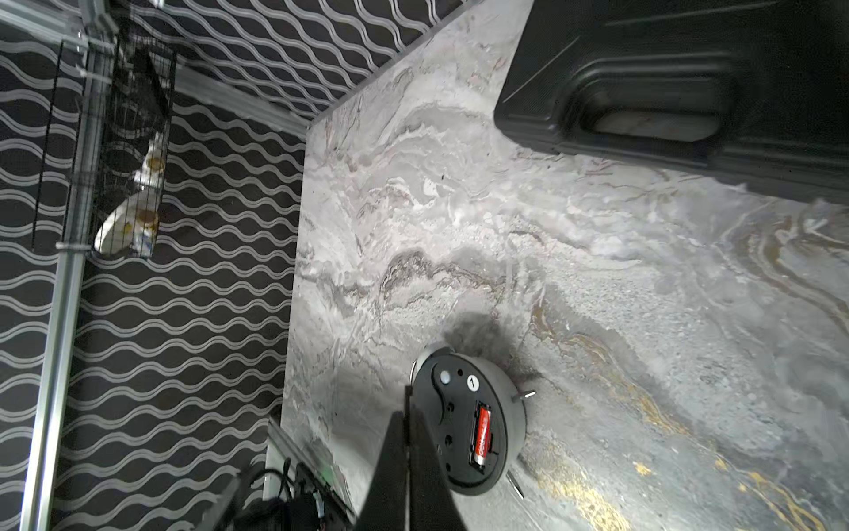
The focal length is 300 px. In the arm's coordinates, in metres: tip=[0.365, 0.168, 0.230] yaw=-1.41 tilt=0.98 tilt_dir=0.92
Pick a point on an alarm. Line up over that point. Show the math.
Alarm: at (454, 394)
Going straight down, the gripper lands at: (606, 362)
Offset right in the image ≈ -0.123 m
Offset up in the image ≈ -0.037 m
Image right, in the arm's axes = (cos(yaw), sin(yaw)) = (cos(-1.41), sin(-1.41)) = (0.160, -0.987)
Image up, in the arm's axes = (-sin(yaw), cos(yaw)) = (0.987, 0.160)
Move = offset right × image right + offset up × image up = -0.123 × (0.160, -0.987) + (-0.037) × (0.987, 0.160) = (-0.056, 0.115) m
New position = tip + move = (0.365, 0.168) + (-0.056, 0.115) = (0.309, 0.283) m
Length of the move = √((-0.056)² + 0.115²) = 0.128 m
Lined up before the move (within 0.02 m)? 0.128 ≥ 0.02, so no
